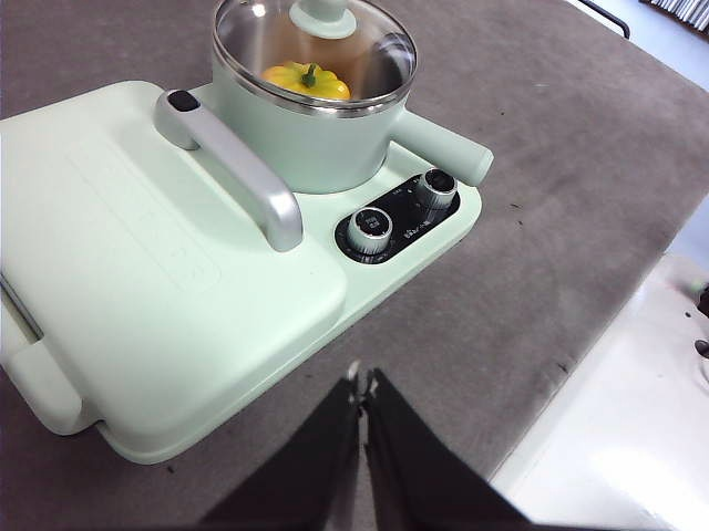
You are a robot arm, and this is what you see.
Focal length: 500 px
How far from the camera would you say the spot at (x=39, y=169) is?
A. 13.0 inches B. 47.3 inches C. 24.8 inches D. 90.2 inches
A

How far from the camera would you say the spot at (x=512, y=92) is?
A. 26.3 inches B. 14.3 inches
A

How far from the camera would you say the spot at (x=132, y=302) is?
A. 11.4 inches B. 18.5 inches C. 4.4 inches D. 7.1 inches
A

How far from the camera would you say the spot at (x=464, y=242) is?
A. 178.4 inches B. 85.1 inches C. 40.6 inches D. 19.3 inches
D

How far from the camera would you say the spot at (x=172, y=413) is?
A. 10.4 inches B. 17.0 inches
A

How far from the camera would you say the spot at (x=413, y=316) is?
A. 16.9 inches B. 24.4 inches C. 35.2 inches D. 50.9 inches
A

For the log: distance between the spot at (x=39, y=169) and the spot at (x=512, y=92)?
A. 21.9 inches B. 39.7 inches
A

What's the distance to the spot at (x=155, y=209) from the camera position?
A. 64.2 inches B. 22.1 inches C. 12.9 inches D. 37.6 inches
C

